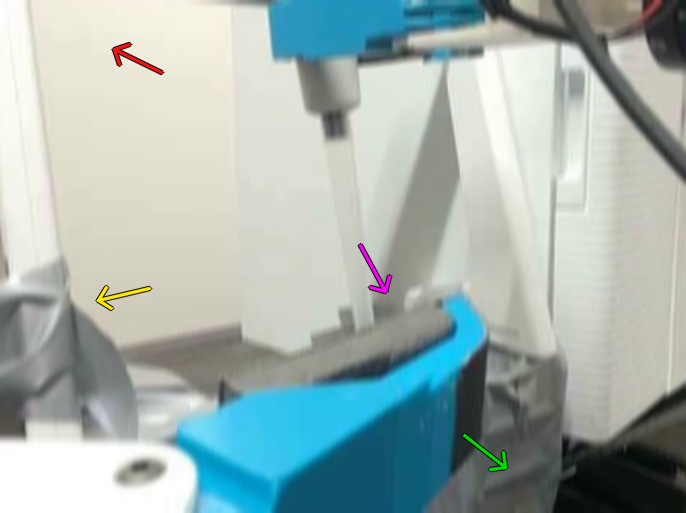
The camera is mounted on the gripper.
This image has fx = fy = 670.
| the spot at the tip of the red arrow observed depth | 90.0 cm. |
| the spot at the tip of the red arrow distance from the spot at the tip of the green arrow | 74.5 cm. |
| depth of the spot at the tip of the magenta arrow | 55.8 cm. |
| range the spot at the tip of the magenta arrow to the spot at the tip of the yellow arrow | 51.9 cm. |
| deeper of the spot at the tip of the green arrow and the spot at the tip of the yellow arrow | The spot at the tip of the yellow arrow. |
